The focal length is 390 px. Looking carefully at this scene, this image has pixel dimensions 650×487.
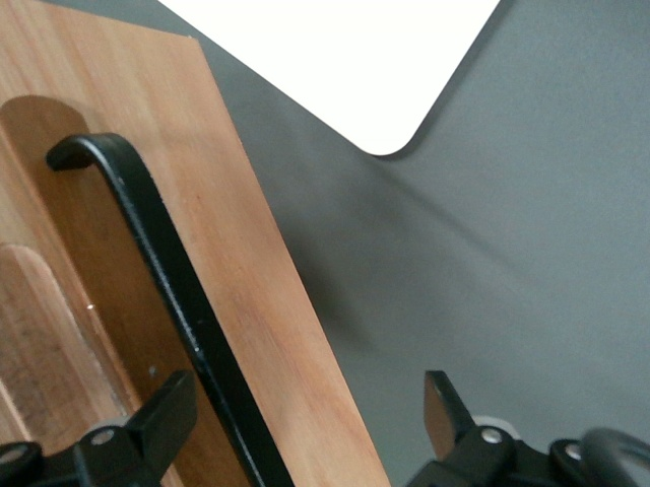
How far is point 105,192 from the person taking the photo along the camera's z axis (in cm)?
15.5

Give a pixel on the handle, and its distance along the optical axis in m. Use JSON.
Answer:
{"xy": [152, 263], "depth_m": 0.128}

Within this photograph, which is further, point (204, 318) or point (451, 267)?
point (451, 267)

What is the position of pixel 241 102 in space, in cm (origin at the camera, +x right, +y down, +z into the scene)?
(-9.3, -14.9, 41.1)

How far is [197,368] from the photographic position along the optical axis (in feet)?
0.431

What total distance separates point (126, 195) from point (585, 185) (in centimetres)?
31.0

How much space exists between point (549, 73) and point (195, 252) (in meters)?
0.277

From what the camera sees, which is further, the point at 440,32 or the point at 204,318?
the point at 440,32

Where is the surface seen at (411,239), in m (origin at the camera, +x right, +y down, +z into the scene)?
(0.077, -0.004, 0.370)

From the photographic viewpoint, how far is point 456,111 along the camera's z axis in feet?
1.048

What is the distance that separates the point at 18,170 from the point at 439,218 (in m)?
0.300

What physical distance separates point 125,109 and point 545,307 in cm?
34.0

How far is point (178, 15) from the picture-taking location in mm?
417

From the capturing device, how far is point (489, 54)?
0.976 feet

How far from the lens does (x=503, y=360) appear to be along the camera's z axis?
14.37 inches

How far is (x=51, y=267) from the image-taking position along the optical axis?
0.447 ft

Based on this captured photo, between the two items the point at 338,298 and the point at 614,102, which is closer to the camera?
the point at 614,102

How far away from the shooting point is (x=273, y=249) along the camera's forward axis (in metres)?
0.230
